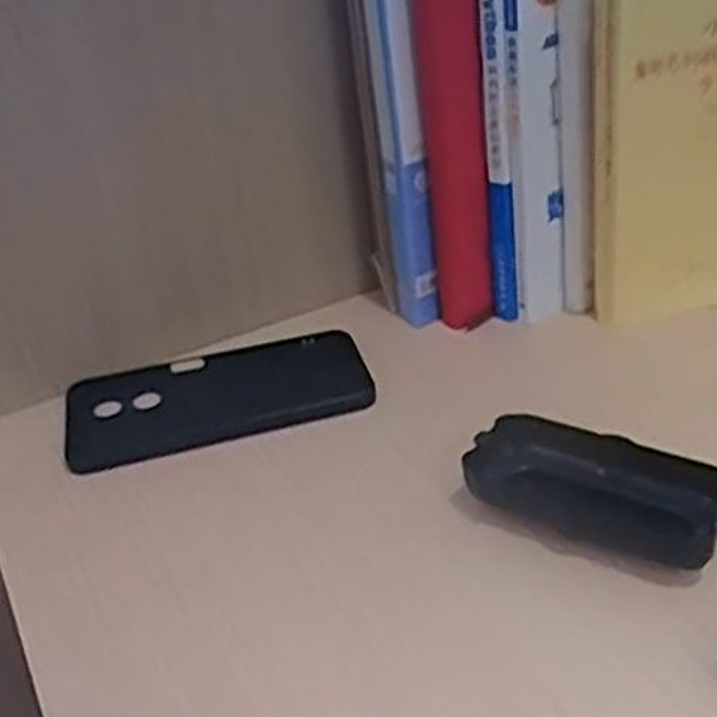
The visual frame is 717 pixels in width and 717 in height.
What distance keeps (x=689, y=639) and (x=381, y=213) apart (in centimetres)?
30.8

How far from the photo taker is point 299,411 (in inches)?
20.05

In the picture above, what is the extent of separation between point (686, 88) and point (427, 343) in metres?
0.203

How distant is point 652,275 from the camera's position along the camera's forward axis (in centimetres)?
55.3

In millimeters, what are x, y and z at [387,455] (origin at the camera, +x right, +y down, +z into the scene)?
(14, 48, 477)

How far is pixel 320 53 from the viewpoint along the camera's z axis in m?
0.573

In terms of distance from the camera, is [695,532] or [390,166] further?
[390,166]

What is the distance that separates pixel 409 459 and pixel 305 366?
0.336 feet

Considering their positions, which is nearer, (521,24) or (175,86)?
(521,24)

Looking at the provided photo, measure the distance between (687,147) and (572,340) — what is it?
0.412 feet

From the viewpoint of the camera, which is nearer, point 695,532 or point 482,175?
point 695,532

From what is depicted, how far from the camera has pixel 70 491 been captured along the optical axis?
49.6 cm

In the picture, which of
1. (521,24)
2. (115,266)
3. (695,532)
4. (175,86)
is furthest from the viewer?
(115,266)

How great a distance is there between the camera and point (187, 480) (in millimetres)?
487

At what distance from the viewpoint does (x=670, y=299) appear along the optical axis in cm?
56.1

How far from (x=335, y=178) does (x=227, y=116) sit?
0.269ft

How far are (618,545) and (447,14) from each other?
11.19 inches

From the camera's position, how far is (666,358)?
52.8 cm

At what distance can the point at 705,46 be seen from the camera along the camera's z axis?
0.493 metres

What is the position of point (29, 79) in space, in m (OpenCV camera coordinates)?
(-0.188, -0.160, 0.539)

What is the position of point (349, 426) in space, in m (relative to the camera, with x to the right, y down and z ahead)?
(-0.005, 0.036, 0.502)

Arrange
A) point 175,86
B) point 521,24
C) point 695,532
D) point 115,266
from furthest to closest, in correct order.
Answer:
point 115,266, point 175,86, point 521,24, point 695,532

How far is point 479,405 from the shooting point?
50.9 cm
